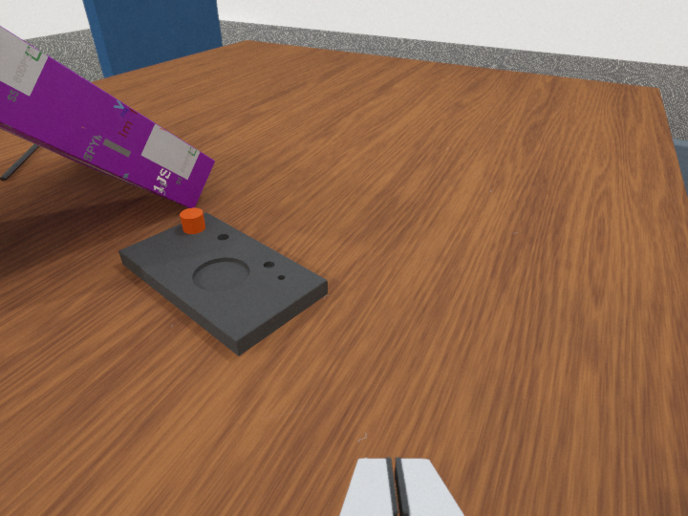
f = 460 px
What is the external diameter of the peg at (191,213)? 1.5 cm
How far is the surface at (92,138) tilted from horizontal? 90 degrees
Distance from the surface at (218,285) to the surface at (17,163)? 29.3 cm
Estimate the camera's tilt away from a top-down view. 55 degrees
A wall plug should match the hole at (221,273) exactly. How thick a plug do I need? 3.5 cm
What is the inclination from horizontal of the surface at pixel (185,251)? 0 degrees
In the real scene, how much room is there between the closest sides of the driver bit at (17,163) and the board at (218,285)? 19.5 cm
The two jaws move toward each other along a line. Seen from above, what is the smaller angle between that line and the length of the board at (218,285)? 40 degrees
